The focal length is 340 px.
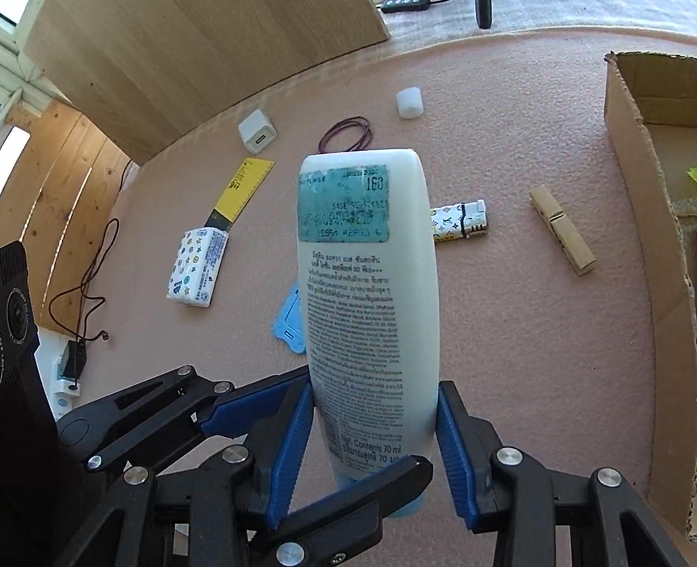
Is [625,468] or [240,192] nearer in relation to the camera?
[625,468]

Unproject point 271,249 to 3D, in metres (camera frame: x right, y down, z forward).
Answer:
(-0.067, -0.030, 0.295)

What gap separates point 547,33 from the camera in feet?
0.740

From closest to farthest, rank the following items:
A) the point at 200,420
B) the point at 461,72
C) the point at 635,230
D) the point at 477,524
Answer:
1. the point at 477,524
2. the point at 200,420
3. the point at 635,230
4. the point at 461,72

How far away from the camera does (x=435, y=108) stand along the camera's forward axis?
257 mm

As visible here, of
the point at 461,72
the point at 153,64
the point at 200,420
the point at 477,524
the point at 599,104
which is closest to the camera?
the point at 477,524

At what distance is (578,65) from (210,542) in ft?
1.178

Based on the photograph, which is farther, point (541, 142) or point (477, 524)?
point (541, 142)

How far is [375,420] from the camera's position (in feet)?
0.328

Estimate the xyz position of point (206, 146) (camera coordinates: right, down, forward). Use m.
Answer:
(-0.208, -0.200, 0.445)

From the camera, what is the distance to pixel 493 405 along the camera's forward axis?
170mm

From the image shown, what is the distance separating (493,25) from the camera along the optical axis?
264mm

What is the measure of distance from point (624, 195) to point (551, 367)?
12.1 centimetres

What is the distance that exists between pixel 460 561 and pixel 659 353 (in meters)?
0.162

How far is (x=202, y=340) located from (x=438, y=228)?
9.35 inches

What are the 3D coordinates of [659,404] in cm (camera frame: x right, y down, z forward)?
(15.9, 6.0, 11.5)

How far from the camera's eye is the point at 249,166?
355 mm

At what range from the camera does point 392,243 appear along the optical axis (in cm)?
8.4

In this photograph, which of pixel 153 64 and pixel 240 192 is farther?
pixel 153 64

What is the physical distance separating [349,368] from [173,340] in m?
0.304

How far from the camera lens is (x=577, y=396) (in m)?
0.147

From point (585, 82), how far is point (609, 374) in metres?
0.226

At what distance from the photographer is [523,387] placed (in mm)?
165
